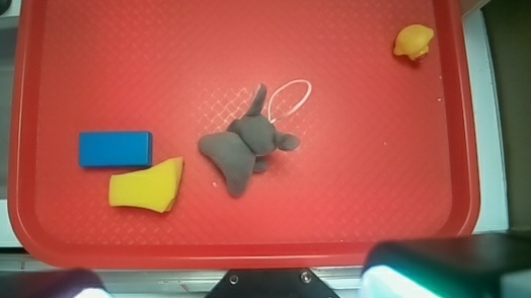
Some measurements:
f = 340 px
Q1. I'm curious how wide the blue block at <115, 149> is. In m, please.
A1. Roughly 0.030 m

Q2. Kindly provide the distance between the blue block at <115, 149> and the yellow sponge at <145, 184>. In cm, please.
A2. Roughly 4.5 cm

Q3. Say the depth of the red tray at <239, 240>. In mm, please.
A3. Roughly 284 mm

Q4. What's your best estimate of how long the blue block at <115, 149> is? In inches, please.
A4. Roughly 2.4 in

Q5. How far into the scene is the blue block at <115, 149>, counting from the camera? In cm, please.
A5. Roughly 27.6 cm

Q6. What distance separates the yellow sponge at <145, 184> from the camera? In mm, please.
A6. Roughly 260 mm

